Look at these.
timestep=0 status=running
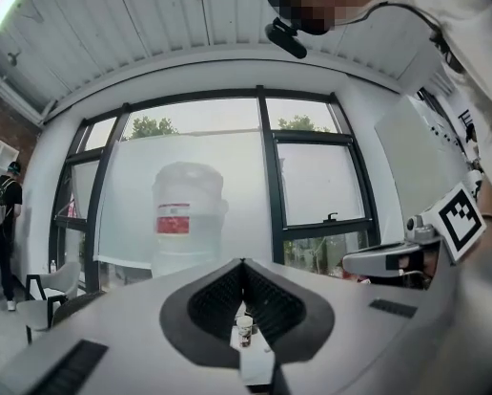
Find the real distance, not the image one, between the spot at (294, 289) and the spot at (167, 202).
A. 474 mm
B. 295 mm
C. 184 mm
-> A
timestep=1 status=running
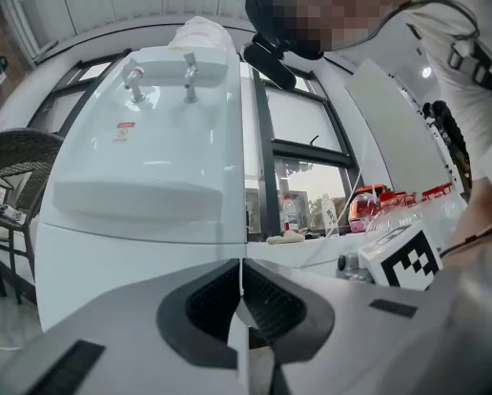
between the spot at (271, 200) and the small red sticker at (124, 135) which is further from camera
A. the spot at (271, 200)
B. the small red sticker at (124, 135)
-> A
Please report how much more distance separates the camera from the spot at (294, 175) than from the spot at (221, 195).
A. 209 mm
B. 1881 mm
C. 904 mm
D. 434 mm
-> C
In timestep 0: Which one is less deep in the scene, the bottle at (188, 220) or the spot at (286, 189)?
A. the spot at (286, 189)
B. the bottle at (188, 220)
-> B
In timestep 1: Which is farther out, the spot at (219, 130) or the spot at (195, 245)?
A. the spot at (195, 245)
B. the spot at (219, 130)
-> B
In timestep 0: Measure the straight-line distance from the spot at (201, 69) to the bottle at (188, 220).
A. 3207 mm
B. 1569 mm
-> B
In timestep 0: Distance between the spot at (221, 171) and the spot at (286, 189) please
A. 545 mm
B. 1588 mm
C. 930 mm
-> A
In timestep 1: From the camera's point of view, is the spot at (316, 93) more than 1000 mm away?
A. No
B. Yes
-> B
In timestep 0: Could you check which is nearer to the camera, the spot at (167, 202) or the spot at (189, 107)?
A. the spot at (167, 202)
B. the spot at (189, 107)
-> A
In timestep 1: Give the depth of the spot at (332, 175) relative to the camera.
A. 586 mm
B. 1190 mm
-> B
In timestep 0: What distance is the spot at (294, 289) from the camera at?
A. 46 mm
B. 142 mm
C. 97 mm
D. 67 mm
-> D
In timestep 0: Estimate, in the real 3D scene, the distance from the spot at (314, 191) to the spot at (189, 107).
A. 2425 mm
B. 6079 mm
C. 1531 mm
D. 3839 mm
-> C
